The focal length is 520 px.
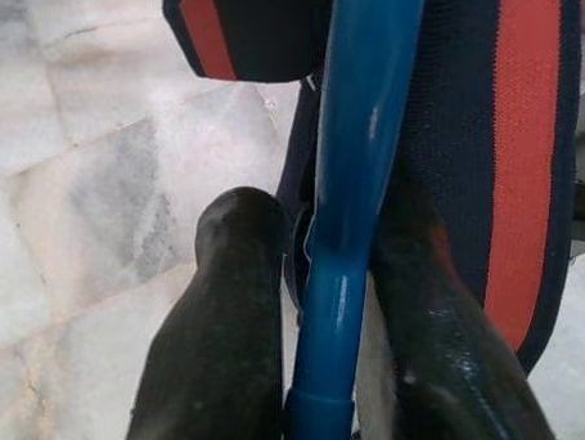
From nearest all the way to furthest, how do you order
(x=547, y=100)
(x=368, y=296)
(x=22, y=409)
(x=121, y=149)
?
(x=368, y=296)
(x=547, y=100)
(x=22, y=409)
(x=121, y=149)

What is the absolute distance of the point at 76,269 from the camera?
0.775m

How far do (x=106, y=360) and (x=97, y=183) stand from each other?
0.274m

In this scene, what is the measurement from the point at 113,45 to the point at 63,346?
1.654 ft

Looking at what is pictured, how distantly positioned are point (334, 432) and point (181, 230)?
0.739 meters

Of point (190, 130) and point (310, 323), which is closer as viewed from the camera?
point (310, 323)

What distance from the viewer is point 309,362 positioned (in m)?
0.080

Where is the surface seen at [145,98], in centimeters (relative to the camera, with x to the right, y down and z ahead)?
(-24.5, -20.4, 84.7)

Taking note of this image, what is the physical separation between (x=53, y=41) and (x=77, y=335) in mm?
506

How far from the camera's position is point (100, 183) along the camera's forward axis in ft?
2.655

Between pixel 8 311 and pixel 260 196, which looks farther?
pixel 8 311

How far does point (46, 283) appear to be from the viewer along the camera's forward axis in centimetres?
77.0

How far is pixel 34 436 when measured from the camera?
2.355ft

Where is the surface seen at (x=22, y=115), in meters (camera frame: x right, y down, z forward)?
(-0.453, -0.176, 0.836)

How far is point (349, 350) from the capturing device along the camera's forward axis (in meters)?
0.080

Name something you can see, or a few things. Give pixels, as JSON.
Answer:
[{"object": "blue plastic hanger", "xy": [365, 143]}]

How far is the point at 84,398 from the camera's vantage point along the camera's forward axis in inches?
28.79

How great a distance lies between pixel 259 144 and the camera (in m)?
0.832
